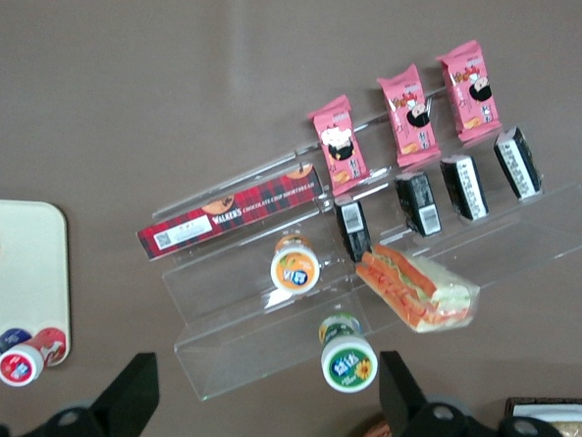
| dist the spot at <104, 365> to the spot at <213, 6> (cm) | 59 |
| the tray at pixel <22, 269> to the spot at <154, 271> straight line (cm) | 21 |
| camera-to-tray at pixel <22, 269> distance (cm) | 60 |
